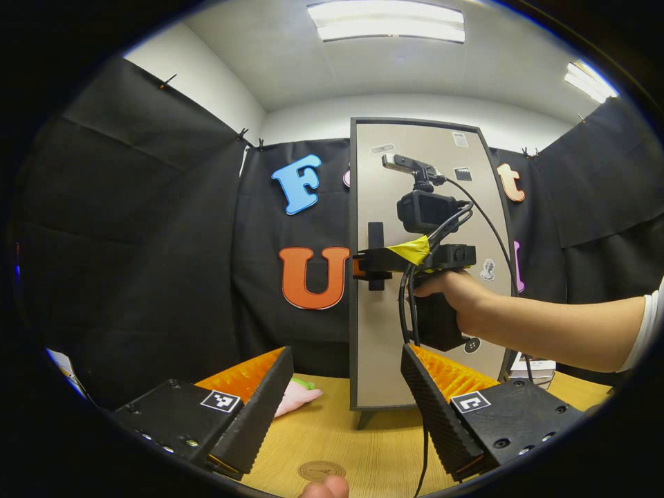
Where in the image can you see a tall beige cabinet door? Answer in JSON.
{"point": [382, 348]}
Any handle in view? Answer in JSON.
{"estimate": true}
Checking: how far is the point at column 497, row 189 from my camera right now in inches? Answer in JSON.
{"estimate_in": 16.4}
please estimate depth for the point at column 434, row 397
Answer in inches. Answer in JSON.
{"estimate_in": 3.0}
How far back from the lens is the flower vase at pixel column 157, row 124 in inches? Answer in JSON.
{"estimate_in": null}
